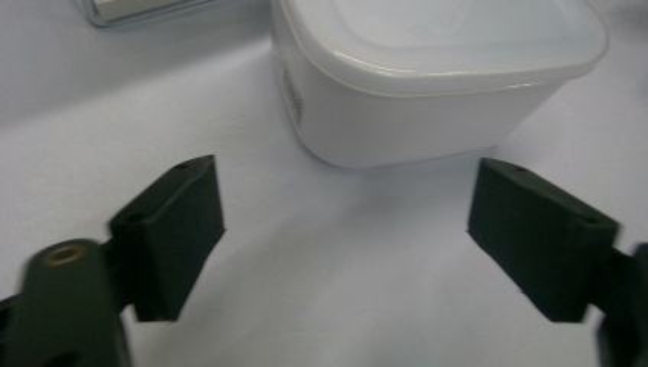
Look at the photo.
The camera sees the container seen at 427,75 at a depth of 10.0 cm.
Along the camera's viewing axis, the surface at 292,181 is 14.8 cm out.
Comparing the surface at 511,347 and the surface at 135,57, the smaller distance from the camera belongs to the surface at 511,347.
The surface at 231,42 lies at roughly 18.7 cm from the camera.
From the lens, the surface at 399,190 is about 15.5 cm away.
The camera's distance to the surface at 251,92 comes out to 17.0 cm.
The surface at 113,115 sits 15.0 cm from the camera.
